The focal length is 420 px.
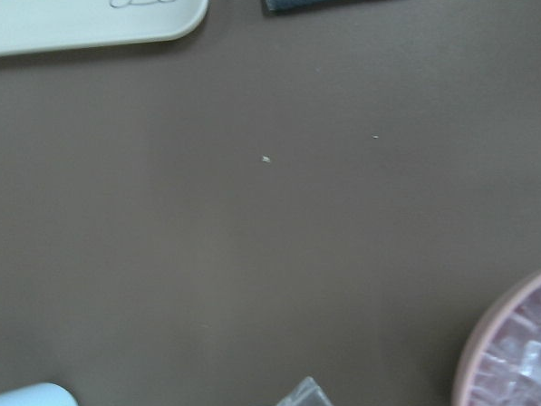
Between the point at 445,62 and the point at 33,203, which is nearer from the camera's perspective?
the point at 445,62

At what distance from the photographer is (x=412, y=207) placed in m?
0.301

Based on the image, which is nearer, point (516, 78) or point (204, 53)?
point (516, 78)

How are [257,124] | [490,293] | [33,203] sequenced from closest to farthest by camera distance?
[490,293] < [257,124] < [33,203]

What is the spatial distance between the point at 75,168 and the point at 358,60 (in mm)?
245

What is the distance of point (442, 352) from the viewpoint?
0.289m

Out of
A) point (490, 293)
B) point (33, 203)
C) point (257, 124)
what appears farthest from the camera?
point (33, 203)

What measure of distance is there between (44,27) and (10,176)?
131 mm

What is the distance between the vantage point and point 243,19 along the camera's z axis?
1.103 ft

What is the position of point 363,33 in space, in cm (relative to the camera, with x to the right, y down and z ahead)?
(7.1, -12.9, 31.8)

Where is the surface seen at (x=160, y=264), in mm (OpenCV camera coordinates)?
(-86, 48, 332)

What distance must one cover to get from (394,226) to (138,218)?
19.9 centimetres

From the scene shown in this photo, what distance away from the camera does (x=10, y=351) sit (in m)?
0.350

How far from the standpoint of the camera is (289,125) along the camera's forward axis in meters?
0.322

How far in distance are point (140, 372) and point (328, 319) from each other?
0.499ft

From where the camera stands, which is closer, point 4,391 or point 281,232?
point 281,232

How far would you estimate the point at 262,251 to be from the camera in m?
0.318

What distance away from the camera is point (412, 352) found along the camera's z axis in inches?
11.53

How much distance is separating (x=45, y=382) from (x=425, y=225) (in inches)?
12.72

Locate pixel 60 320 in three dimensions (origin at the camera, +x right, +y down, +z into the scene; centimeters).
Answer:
(-17.1, 9.6, 34.4)

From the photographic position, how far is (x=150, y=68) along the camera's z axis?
34.7 cm

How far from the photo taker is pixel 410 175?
11.93 inches

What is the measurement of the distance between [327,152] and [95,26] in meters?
0.224
